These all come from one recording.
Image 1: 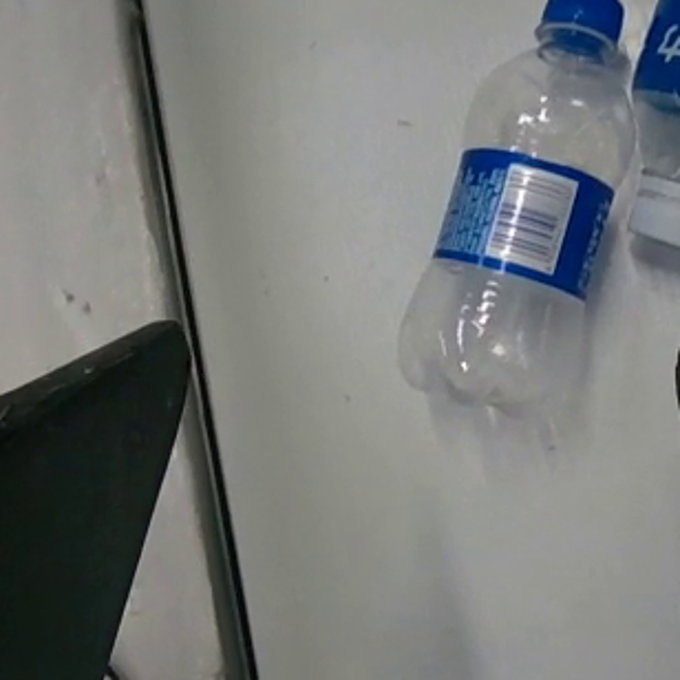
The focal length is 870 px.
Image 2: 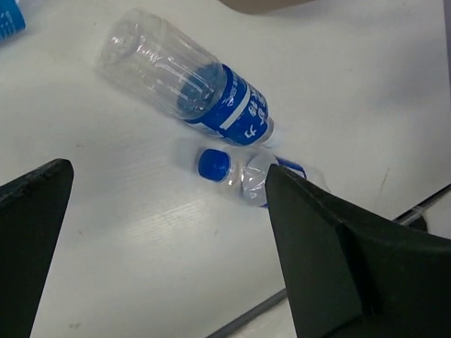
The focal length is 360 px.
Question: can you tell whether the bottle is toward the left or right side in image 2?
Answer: left

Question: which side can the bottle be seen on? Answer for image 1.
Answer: right

